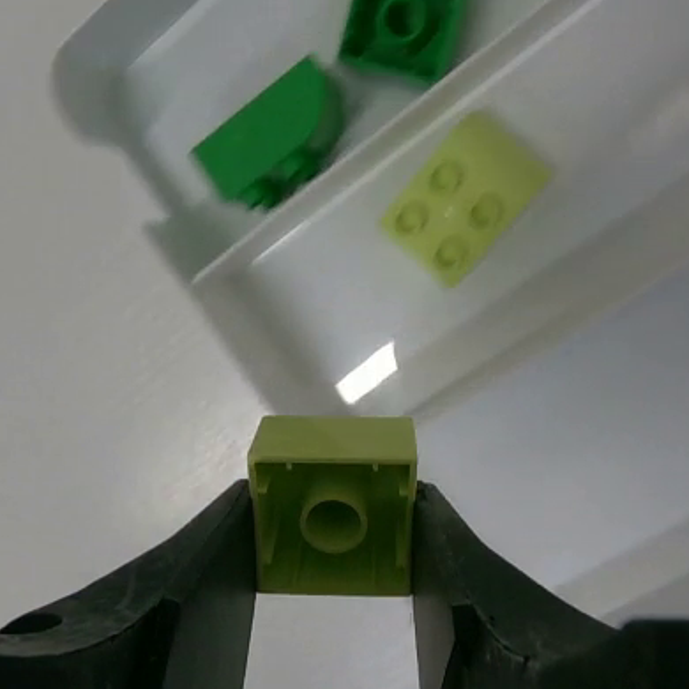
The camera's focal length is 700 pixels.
1. If this photo were turned upside down, would the yellow-green brick at [481, 177] show up to the left or right of the green brick at [333, 481]?
(A) right
(B) left
(B)
2. If they were exactly equal in size, which would fill less of the frame: the green brick at [333, 481] or the yellow-green brick at [481, 177]?
(A) the green brick
(B) the yellow-green brick
(B)
3. If this photo were printed on thin paper and viewed through the back against a light, would the green brick at [333, 481] appear to the left or right of the yellow-green brick at [481, 177]?
(A) left
(B) right
(B)
4. Swinging the camera right or left: which one points it more away from the white tray at [677, 110]?
(A) right
(B) left
(B)
